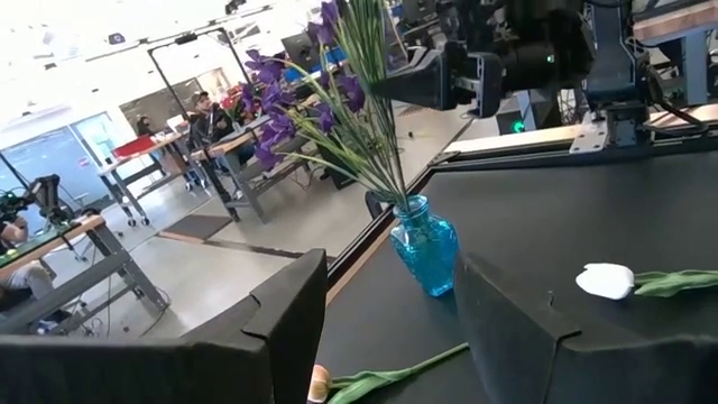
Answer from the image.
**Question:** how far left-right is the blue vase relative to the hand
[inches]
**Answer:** 2.7 inches right

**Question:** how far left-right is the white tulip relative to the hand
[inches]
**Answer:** 9.5 inches right

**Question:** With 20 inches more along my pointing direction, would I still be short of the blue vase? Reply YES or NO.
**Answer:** NO

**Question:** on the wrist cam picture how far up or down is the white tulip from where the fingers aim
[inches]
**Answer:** 5.7 inches down

